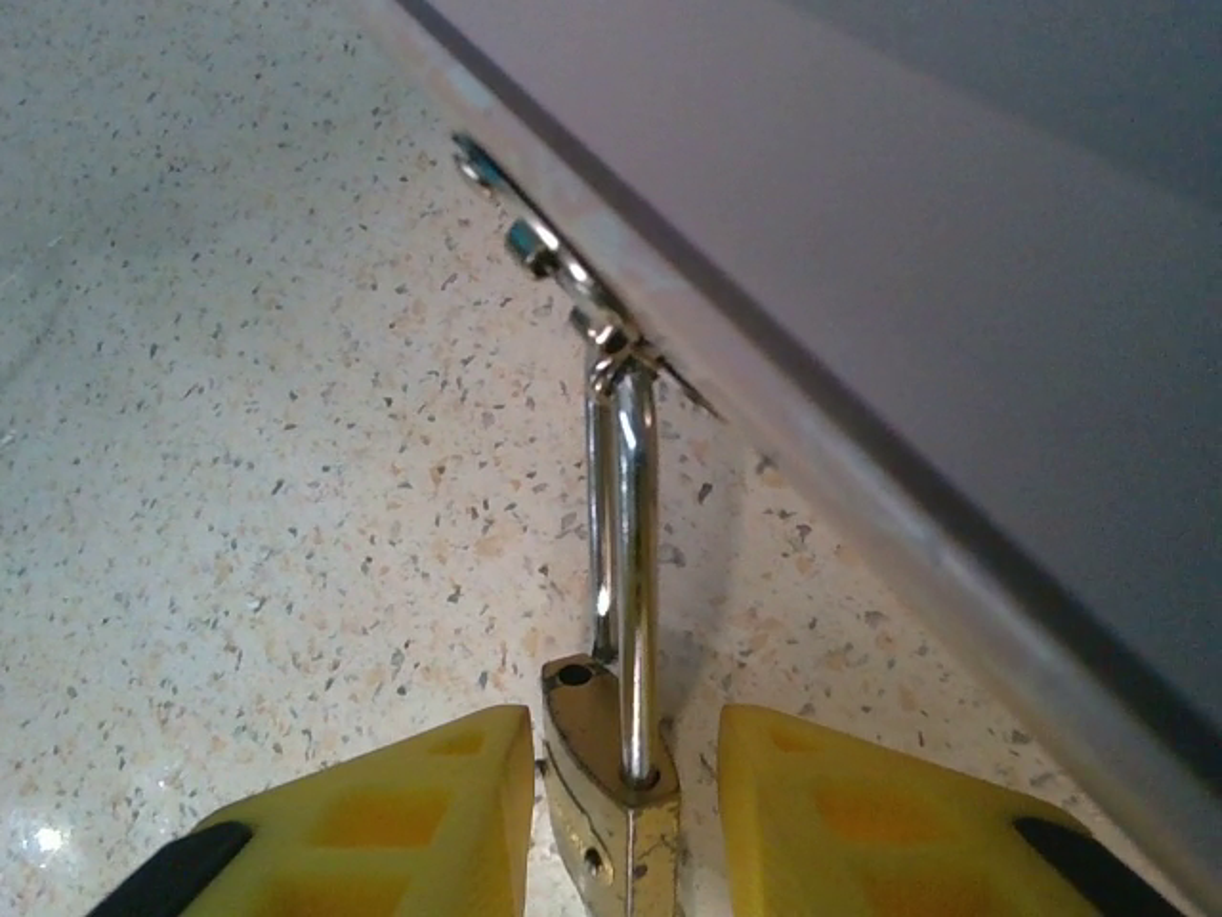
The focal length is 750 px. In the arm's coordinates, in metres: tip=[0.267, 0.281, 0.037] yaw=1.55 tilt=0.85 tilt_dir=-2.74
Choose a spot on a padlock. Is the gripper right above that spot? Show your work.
Padlock: at (611, 812)
Where the gripper would land: (624, 744)
Error right in the picture ≈ -0.002 m
Error up in the picture ≈ -0.008 m
Picture right, in the arm's axes = (cos(yaw), sin(yaw)) = (cos(1.55), sin(1.55)) = (0.021, 1.000)
Picture up, in the arm's axes = (-sin(yaw), cos(yaw)) = (-1.000, 0.021)
Move = error right × picture right + error up × picture up = -0.002 × (0.021, 1.000) + (-0.008) × (-1.000, 0.021) = (0.008, -0.002) m
New position = tip + move = (0.267, 0.281) + (0.008, -0.002) = (0.275, 0.279) m
Length of the move = √(0.008² + (-0.002)²) = 0.008 m
Lined up (within 0.02 m)? 0.008 < 0.02, so yes
